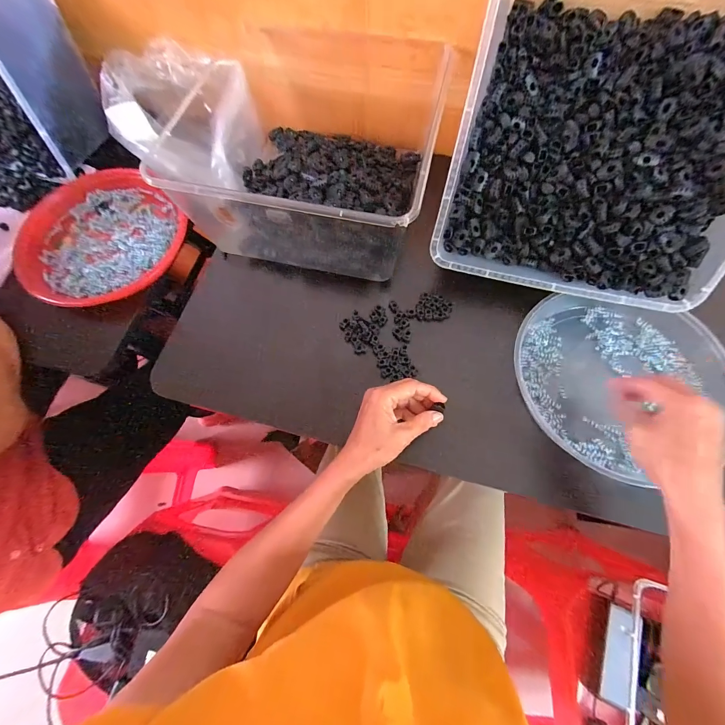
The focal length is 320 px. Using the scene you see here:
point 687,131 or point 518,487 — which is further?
point 518,487

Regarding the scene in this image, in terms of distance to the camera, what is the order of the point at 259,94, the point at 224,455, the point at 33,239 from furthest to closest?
1. the point at 224,455
2. the point at 259,94
3. the point at 33,239

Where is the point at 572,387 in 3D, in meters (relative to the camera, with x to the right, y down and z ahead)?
(0.255, 0.030, 0.393)

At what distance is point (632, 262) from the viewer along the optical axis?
1.174 feet

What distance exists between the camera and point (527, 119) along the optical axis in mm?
367

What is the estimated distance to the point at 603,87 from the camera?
13.93 inches

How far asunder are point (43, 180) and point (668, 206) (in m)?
0.881

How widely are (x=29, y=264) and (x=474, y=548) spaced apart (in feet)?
2.593

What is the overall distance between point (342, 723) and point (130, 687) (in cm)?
17.0

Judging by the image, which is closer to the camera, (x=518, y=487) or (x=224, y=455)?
(x=518, y=487)

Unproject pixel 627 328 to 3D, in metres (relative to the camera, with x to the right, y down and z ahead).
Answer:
(0.340, -0.044, 0.415)

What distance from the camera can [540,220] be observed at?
0.385 metres

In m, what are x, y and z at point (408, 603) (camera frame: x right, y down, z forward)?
(0.048, 0.251, 0.338)

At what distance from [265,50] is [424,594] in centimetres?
77.3

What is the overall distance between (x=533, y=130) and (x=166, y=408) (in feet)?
2.476

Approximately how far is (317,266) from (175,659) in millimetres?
440

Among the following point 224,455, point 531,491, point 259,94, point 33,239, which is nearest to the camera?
point 33,239

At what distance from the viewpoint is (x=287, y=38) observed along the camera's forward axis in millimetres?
465

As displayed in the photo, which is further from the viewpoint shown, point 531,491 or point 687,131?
point 531,491

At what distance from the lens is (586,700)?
1.662ft

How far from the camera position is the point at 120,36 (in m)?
0.547

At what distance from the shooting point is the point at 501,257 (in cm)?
40.3

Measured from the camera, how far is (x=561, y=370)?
15.73 inches
